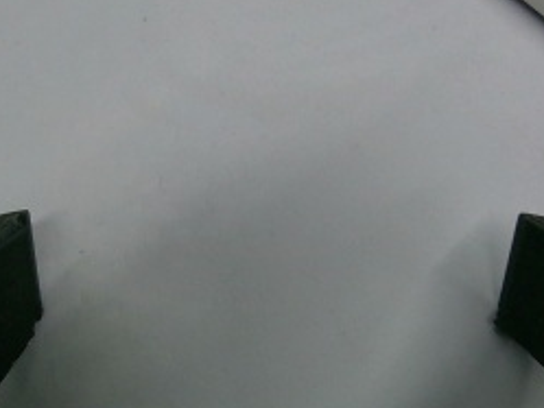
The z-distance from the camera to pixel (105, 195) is 4 in.
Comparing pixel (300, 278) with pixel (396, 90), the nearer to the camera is pixel (300, 278).
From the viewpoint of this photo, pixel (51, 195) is 4 in away.
